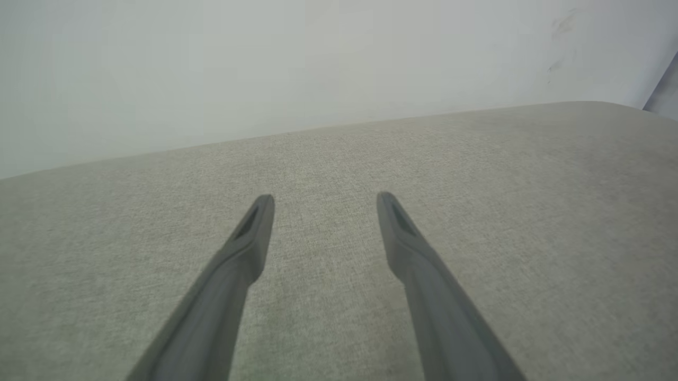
Judging from the image, how far is the spot at pixel (618,224) from the spot at pixel (107,263) (centimeters)?
=> Approximately 35.0 cm
How much more distant from the viewpoint is the spot at pixel (183,123) than the spot at pixel (618,224) (centimeters)?
=> Approximately 27.6 cm
How far from the camera would you say the spot at pixel (107,263) is (centimeters)?
=> Approximately 15.5 cm
